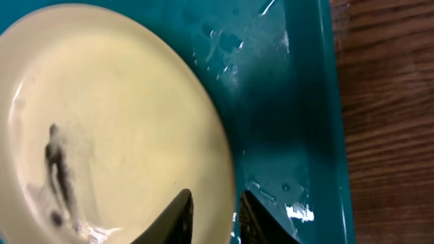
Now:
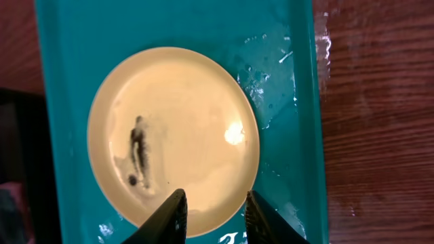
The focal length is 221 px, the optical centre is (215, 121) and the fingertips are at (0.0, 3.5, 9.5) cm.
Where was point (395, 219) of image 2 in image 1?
out of view
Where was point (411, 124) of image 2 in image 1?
out of view
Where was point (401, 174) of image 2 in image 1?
out of view
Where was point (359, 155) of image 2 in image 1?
[405, 162]
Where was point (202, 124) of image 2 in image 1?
[144, 136]
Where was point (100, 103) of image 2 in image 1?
out of view
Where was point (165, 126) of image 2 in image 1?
[90, 140]
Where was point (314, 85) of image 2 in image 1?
[326, 46]
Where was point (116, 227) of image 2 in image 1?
out of view
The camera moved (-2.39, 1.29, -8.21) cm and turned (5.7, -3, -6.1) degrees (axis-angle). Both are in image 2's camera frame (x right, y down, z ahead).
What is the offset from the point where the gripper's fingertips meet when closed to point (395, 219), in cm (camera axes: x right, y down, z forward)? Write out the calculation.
Same point in image 1: out of view, so can't triangulate
Depth by eye ≈ 17.8 cm
Right of the camera ≈ 14.8 cm
Down from the camera ≈ 8.0 cm
Offset = (right, down, depth) − fingertips = (14.8, 8.0, 17.8) − (0.0, 3.5, 9.5) = (14.8, 4.5, 8.3) cm
Would closing now pinch that exact spot? no
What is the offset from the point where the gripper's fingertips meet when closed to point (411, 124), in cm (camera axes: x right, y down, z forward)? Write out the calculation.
Same point in image 1: out of view, so can't triangulate
Depth by eye ≈ 17.2 cm
Right of the camera ≈ 15.5 cm
Down from the camera ≈ 0.2 cm
Offset = (right, down, depth) − fingertips = (15.5, 0.2, 17.2) − (0.0, 3.5, 9.5) = (15.5, -3.3, 7.7) cm
Would closing now pinch that exact spot? no
